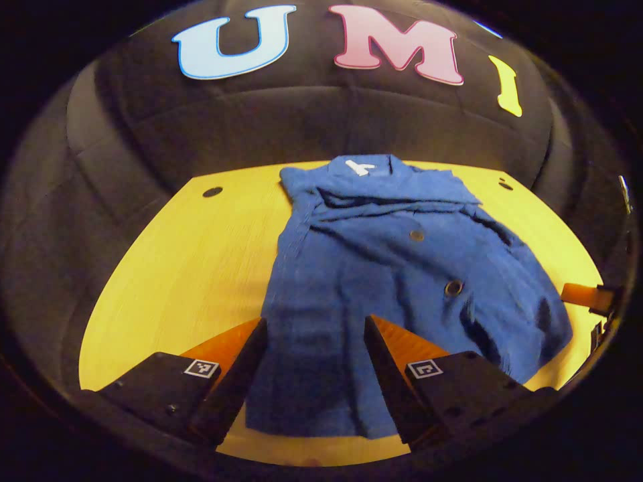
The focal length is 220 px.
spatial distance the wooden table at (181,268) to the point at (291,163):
0.423 meters
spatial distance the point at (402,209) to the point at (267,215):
0.233 meters
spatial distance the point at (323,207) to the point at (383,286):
0.182 meters
